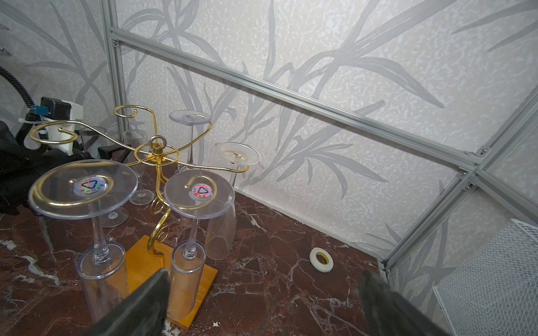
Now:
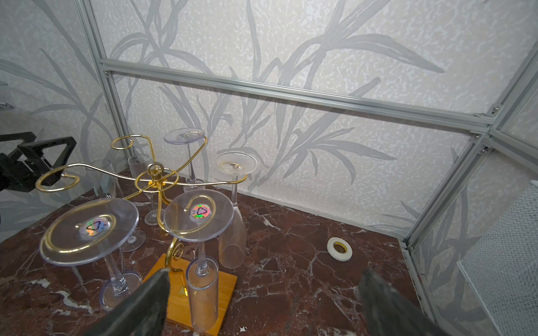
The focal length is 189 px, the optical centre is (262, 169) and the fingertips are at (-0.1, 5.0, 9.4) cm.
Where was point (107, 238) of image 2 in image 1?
[100, 200]
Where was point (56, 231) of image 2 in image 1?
[47, 182]
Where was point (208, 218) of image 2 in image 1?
[208, 199]
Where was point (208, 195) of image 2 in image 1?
[210, 177]
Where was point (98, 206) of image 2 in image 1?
[96, 166]
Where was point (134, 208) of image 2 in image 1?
[134, 175]
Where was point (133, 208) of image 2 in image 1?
[133, 175]
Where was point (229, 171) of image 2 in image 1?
[232, 159]
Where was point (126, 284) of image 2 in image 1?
[108, 254]
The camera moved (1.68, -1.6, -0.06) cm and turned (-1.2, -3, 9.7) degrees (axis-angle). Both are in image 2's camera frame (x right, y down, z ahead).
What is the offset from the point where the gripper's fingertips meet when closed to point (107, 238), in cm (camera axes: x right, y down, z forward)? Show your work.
In image 1: (100, 200)
Lens distortion: small, but non-square pixels can throw off triangulation
Depth ≈ 17.4 cm
Right of the camera ≈ -14.2 cm
Down from the camera ≈ 6.0 cm
Offset = (right, down, depth) - fingertips = (-14.2, 6.0, 17.4) - (-0.1, 5.0, 9.4) = (-14.1, 1.0, 8.0) cm
Between the fingers? no
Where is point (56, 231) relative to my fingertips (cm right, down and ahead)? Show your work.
In image 1: (47, 182)
Lens distortion: small, but non-square pixels can throw off triangulation
Depth ≈ 17.3 cm
Right of the camera ≈ -18.9 cm
Down from the camera ≈ 5.4 cm
Offset = (right, down, depth) - fingertips = (-18.9, 5.4, 17.3) - (-0.1, 5.0, 9.4) = (-18.8, 0.4, 7.9) cm
Between the fingers? no
